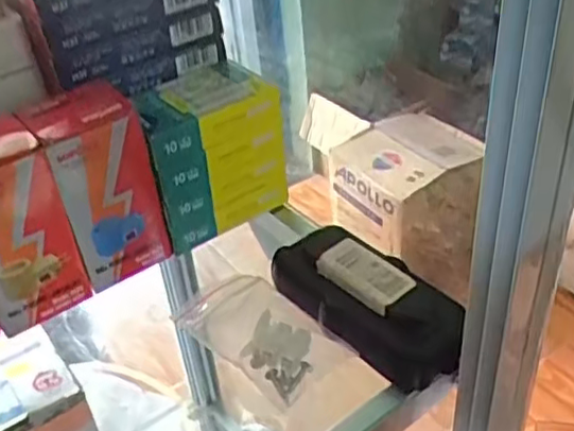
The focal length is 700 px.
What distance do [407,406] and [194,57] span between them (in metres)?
0.225

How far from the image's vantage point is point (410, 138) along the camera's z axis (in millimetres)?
1453

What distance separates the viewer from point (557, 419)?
116.8 centimetres

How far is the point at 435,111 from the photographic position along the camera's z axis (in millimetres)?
1387

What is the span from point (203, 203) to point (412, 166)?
956 mm

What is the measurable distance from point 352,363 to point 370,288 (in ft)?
0.125

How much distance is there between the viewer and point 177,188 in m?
0.377

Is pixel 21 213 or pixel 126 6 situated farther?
pixel 126 6

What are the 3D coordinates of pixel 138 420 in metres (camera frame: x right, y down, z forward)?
(-0.202, 0.279, 0.950)

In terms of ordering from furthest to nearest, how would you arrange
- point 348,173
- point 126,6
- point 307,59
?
point 307,59, point 348,173, point 126,6

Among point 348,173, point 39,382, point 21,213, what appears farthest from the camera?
point 348,173

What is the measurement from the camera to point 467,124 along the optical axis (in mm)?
1478

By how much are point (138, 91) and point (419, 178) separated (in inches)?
39.13

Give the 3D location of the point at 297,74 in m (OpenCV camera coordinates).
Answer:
(0.025, -0.331, 1.640)

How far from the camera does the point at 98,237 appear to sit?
36.5 centimetres

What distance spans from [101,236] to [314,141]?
1223mm

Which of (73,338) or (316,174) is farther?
(316,174)

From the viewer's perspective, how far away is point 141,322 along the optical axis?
1.376 metres

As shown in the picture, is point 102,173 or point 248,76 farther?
point 248,76

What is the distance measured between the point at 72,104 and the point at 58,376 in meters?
0.261

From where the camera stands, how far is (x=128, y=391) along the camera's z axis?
3.147 ft

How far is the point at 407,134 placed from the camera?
143.0 centimetres

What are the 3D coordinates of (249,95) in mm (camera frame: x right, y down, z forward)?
(-20, -66, 384)
